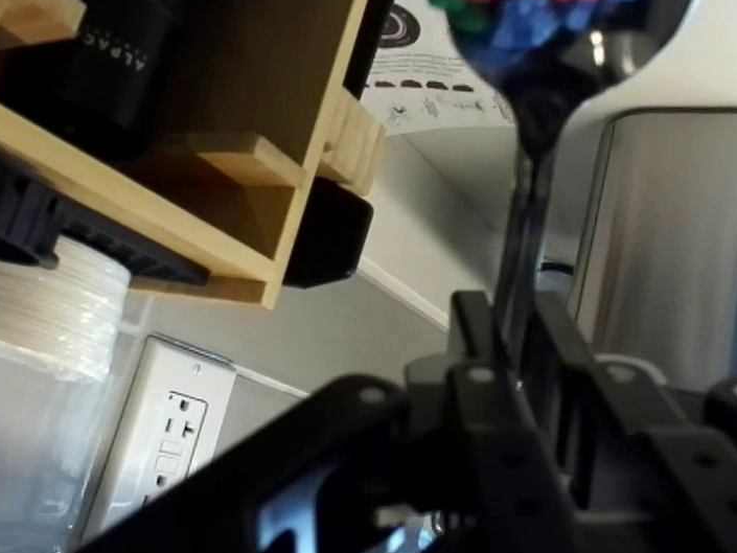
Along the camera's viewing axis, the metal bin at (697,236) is 422mm out.
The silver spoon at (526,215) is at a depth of 150mm.
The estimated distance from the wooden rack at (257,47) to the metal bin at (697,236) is 261mm.
